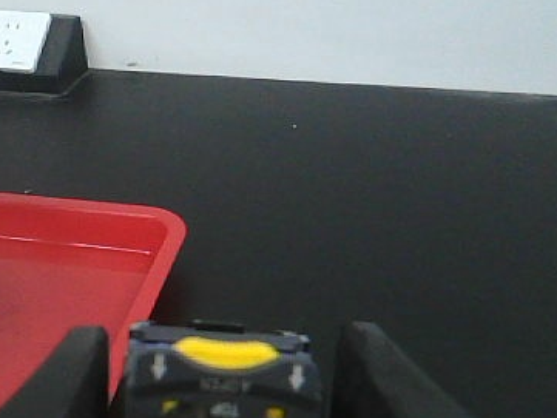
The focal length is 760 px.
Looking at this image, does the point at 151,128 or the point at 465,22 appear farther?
the point at 465,22

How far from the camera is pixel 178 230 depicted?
1.904 feet

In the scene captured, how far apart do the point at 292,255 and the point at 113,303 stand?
146mm

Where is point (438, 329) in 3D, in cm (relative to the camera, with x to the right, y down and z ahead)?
(10.9, 8.3, 53.8)

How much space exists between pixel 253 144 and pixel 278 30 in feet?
0.623

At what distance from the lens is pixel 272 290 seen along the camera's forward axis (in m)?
0.568

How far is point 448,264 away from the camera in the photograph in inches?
23.74

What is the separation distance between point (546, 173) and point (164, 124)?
15.11 inches

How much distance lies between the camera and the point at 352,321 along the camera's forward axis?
1.781 feet

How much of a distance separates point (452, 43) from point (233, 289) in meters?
0.454

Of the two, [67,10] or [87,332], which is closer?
[87,332]

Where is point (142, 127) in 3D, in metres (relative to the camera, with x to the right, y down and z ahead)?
(-0.145, -0.088, 0.806)

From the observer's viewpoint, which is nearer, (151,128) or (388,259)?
(388,259)

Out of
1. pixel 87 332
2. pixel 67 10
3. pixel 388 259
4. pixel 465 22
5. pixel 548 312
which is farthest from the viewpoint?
pixel 67 10

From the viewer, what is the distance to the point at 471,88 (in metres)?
0.897

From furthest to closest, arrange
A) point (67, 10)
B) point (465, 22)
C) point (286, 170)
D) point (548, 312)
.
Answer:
point (67, 10)
point (465, 22)
point (286, 170)
point (548, 312)

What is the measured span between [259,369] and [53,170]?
661 millimetres

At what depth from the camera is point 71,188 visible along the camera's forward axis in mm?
691

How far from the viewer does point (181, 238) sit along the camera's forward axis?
57.1 cm

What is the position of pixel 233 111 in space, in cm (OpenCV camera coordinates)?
(-5.0, -10.8, 84.3)

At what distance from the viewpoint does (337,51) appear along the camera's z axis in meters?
0.898

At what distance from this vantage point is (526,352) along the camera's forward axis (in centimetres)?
52.0

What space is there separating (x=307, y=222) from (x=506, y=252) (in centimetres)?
15.8
